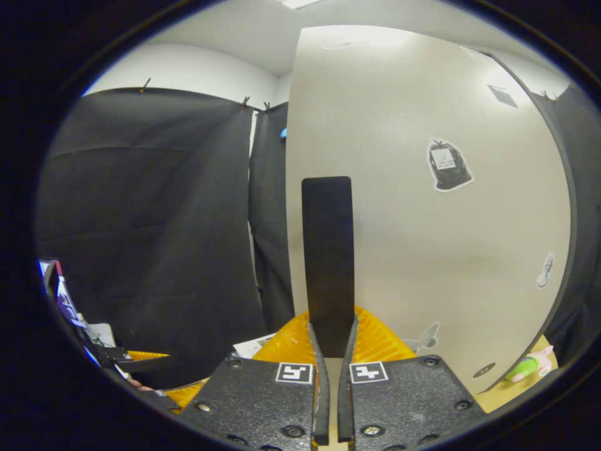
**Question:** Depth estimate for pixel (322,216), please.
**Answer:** 12.7 cm

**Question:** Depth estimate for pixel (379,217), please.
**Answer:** 15.2 cm

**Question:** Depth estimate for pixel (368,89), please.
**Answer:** 15.0 cm

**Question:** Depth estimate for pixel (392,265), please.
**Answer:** 14.7 cm

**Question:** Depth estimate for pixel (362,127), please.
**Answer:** 15.5 cm

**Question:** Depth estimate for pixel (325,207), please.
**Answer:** 12.6 cm

